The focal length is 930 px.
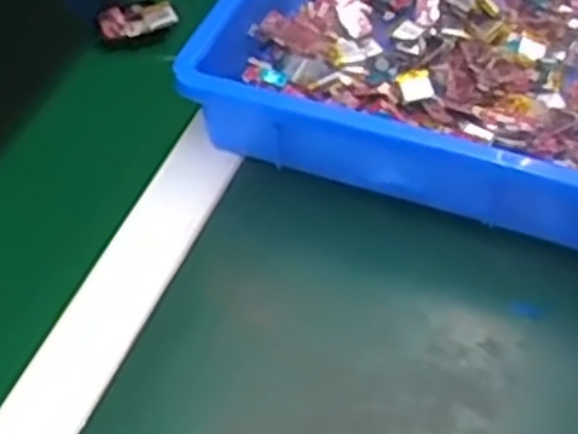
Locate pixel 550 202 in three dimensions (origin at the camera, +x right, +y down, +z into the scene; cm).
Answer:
(13.3, -0.7, 47.1)

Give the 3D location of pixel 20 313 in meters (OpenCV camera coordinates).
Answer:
(-0.233, 0.084, 0.816)

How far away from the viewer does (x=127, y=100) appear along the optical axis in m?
0.717

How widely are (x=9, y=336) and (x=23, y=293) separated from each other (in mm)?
42

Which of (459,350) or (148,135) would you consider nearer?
(459,350)

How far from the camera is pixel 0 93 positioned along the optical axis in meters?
1.267

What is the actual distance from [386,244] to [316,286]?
54 mm

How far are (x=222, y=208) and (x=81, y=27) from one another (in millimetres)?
834

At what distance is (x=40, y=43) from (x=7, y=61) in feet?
0.162

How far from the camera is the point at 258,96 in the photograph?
492 mm

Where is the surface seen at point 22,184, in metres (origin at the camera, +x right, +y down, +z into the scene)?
(-0.218, -0.026, 0.772)

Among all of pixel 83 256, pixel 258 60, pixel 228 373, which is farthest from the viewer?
pixel 83 256

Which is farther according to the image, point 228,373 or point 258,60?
point 258,60

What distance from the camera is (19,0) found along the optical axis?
1.247 meters

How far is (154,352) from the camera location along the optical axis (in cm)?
45.6

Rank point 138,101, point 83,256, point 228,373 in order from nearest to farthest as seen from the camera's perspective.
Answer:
point 228,373
point 138,101
point 83,256

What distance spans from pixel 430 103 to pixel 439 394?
0.588ft

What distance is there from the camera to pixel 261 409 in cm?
44.0

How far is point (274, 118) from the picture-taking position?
0.501 m

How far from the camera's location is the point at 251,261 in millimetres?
494

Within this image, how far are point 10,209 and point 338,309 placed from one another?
1.310 ft

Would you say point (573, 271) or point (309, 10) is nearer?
point (573, 271)

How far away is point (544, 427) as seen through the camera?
1.444 feet
